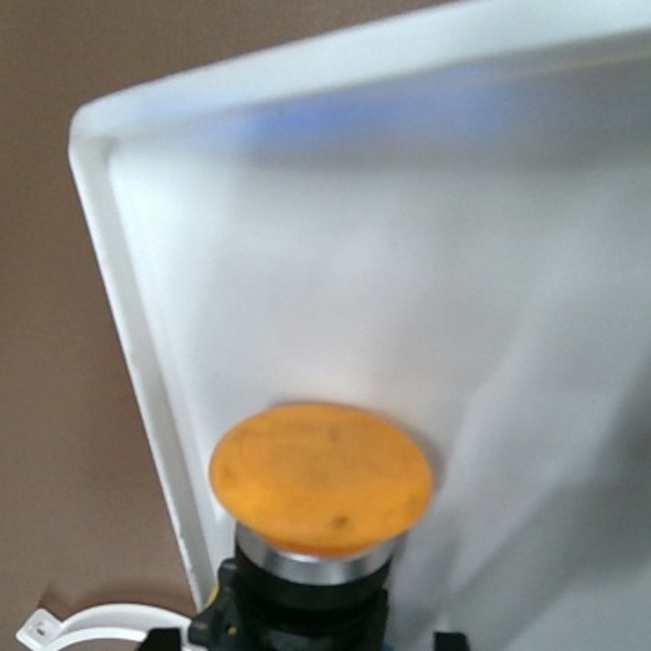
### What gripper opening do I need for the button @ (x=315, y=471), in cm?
roughly 2.9 centimeters

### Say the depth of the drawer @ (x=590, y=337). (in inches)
About 4.9 inches.

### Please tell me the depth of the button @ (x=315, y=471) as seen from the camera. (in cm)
Roughly 12.9 centimeters from the viewpoint.

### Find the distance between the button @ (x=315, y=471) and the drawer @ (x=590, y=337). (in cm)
Roughly 5.5 centimeters in a straight line.

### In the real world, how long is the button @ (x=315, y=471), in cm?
About 4.2 centimeters, I think.

